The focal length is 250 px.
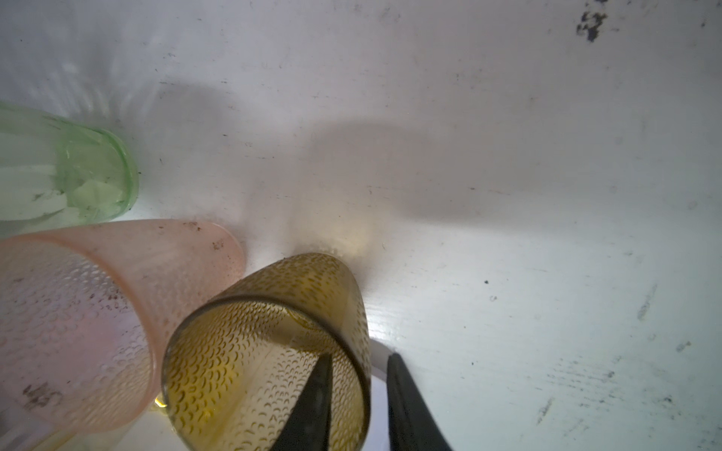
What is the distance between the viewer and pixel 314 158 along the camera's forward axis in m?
0.146

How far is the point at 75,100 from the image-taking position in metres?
0.154

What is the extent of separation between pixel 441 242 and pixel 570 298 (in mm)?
81

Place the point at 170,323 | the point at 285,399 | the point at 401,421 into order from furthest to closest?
1. the point at 285,399
2. the point at 170,323
3. the point at 401,421

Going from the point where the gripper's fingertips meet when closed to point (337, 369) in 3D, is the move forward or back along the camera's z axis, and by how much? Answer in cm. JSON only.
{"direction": "forward", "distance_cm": 2.8}

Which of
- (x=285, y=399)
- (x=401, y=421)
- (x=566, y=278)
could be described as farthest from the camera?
(x=566, y=278)

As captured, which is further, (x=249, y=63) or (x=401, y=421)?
(x=249, y=63)

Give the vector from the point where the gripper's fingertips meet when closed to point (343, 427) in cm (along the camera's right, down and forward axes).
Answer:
(-0.5, 2.2, 0.0)

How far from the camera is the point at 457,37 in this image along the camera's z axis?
0.422 feet

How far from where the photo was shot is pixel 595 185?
135mm

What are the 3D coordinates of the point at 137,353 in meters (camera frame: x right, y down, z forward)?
(-0.112, 0.062, 0.127)

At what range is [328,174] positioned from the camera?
0.147 meters

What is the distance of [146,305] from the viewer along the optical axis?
0.278 feet

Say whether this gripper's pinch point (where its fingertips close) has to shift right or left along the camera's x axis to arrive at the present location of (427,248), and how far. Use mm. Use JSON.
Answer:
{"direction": "right", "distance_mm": 41}

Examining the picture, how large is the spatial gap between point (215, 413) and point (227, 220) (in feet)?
0.314

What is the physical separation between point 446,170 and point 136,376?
179 millimetres

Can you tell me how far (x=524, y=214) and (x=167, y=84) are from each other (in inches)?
8.46

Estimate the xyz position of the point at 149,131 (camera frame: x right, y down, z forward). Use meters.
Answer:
(-0.128, -0.051, 0.153)

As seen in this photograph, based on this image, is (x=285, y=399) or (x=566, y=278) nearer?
(x=285, y=399)

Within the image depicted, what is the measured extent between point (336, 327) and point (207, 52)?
0.155m

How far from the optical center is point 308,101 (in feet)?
0.460

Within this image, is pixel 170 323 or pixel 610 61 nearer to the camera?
pixel 170 323

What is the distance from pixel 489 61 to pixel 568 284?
124 millimetres

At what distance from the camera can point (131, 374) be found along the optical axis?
0.383ft

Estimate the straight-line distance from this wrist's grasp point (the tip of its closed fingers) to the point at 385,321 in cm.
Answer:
6.9

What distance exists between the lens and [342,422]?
9.7cm

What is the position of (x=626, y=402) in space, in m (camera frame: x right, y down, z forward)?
(0.164, 0.105, 0.156)
